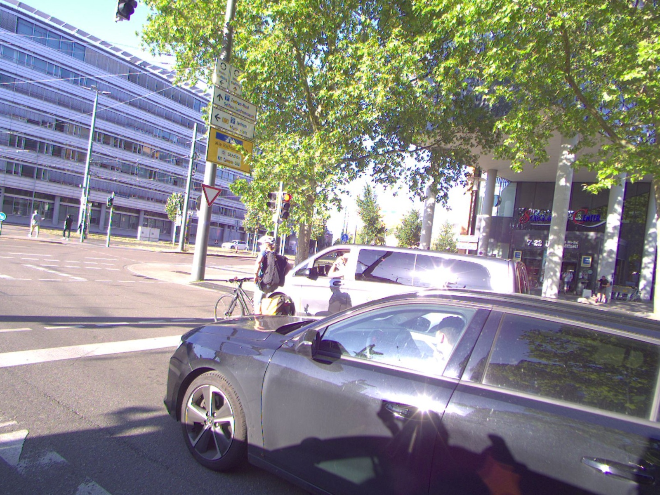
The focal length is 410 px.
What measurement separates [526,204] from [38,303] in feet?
133

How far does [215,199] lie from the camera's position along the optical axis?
49.0 feet

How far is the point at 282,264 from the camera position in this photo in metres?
6.31

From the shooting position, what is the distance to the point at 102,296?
30.8 feet

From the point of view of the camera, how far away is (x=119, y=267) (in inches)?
658

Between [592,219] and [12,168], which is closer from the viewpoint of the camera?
[592,219]

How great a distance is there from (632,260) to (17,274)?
130 feet

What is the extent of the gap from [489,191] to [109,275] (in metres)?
30.6

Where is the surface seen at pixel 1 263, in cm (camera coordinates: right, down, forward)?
(-1038, 48, 1287)

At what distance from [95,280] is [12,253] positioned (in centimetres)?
762

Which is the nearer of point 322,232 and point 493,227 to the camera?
point 493,227

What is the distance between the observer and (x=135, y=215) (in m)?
64.3

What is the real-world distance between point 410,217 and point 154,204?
139 feet

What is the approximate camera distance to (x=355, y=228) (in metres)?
56.4

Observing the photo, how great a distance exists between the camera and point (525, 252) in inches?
1359

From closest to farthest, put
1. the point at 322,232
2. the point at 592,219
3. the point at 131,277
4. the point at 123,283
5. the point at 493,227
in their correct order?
the point at 123,283 → the point at 131,277 → the point at 592,219 → the point at 493,227 → the point at 322,232

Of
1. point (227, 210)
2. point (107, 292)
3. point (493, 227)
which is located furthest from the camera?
point (227, 210)

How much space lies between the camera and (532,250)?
35453 millimetres

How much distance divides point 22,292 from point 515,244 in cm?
3495

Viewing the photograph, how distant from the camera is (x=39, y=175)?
52.9m

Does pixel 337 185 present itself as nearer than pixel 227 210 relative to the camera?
Yes

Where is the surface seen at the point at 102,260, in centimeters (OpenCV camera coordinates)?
(-1058, 56, 1892)

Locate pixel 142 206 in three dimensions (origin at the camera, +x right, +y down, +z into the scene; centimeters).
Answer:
(-2941, -616, 6406)
